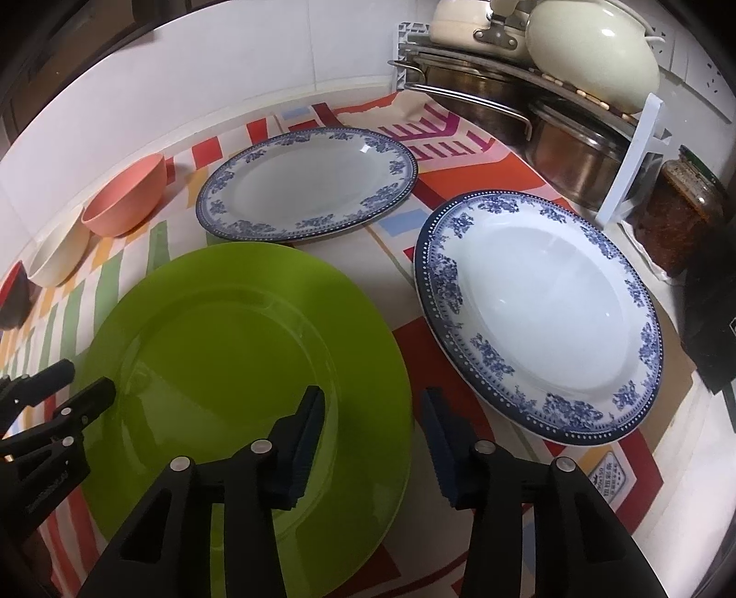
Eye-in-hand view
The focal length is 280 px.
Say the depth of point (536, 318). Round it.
~16 centimeters
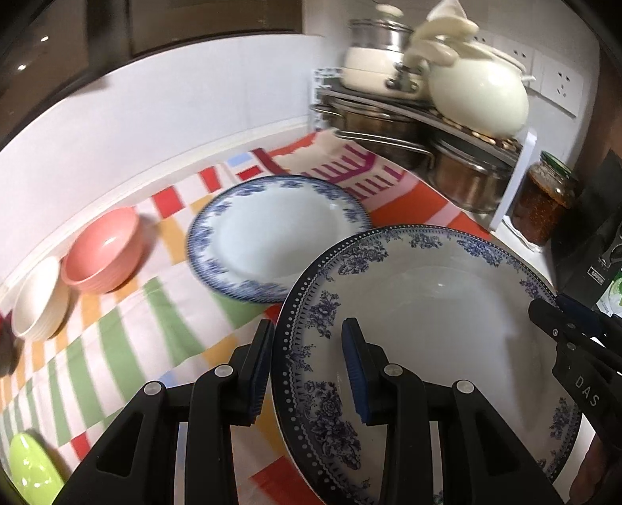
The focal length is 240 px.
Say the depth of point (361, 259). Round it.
~16 centimeters
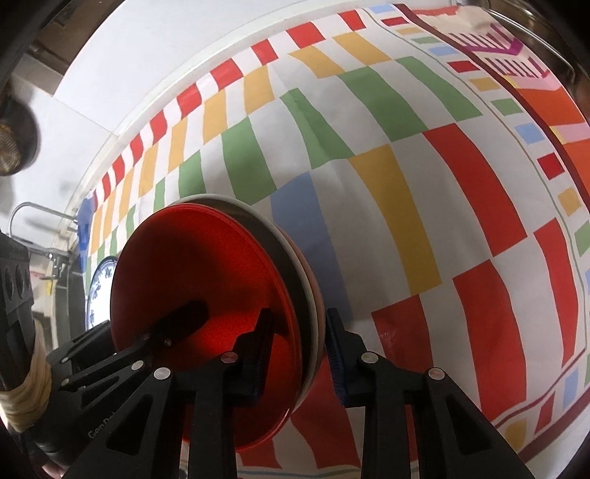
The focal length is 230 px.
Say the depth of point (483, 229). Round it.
~12 centimeters
